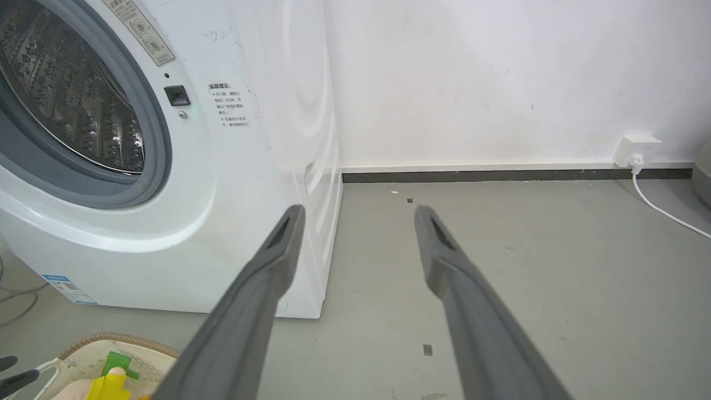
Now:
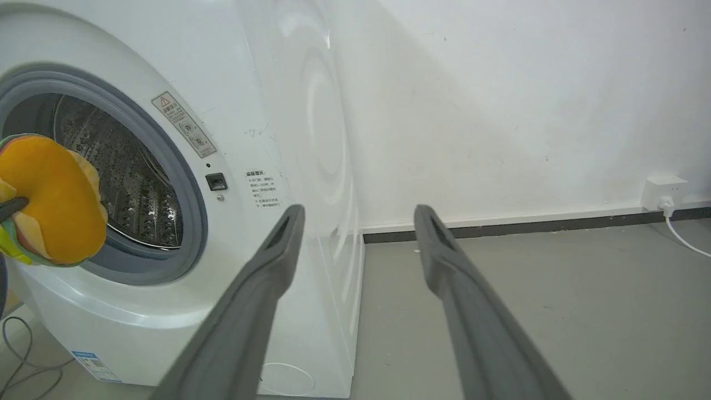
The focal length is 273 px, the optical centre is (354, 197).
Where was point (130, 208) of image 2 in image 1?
[91, 131]
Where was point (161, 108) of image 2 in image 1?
[109, 2]
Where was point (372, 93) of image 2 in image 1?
[359, 16]
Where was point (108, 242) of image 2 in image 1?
[66, 164]
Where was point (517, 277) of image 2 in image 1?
[485, 221]
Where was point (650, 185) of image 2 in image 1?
[626, 142]
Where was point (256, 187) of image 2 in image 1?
[221, 103]
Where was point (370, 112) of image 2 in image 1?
[356, 39]
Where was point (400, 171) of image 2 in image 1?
[384, 109]
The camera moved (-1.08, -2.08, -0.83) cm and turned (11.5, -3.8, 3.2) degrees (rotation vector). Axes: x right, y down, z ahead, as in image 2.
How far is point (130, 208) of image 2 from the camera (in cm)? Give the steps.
Same point in image 1: (91, 131)
Lens distortion: too large to triangulate
Depth by eye ≈ 70.2 cm
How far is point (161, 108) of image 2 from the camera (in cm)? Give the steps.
Same point in image 1: (109, 2)
Lens distortion: too large to triangulate
Depth by eye ≈ 30.6 cm
